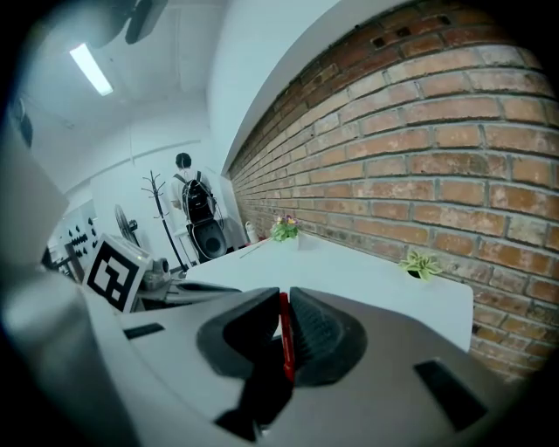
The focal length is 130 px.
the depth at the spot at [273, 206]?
94.0 cm.
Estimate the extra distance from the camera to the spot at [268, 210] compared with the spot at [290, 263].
58.8 cm.
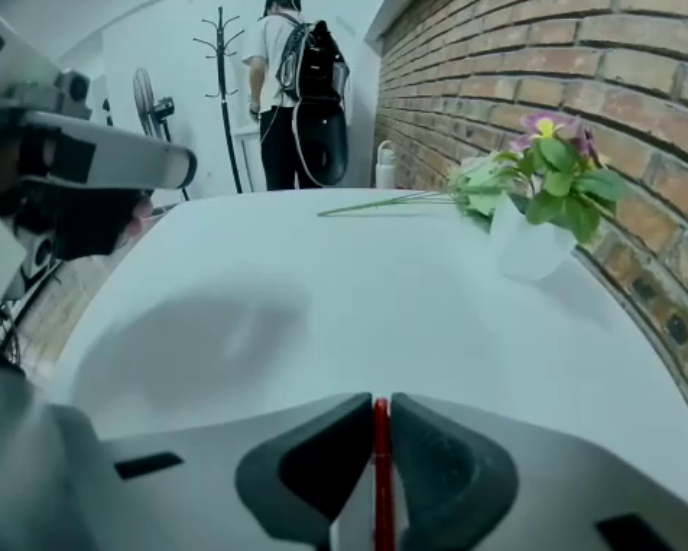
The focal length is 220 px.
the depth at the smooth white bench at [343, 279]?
18.0 cm.
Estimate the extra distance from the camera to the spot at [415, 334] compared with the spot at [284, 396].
2.6 cm.
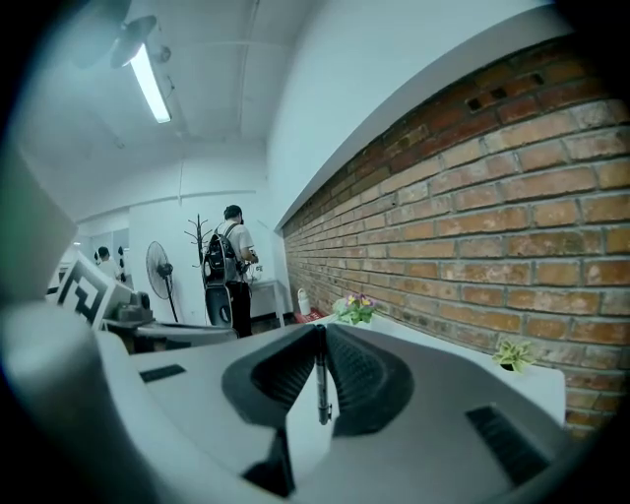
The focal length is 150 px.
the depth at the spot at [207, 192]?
190.4 cm.
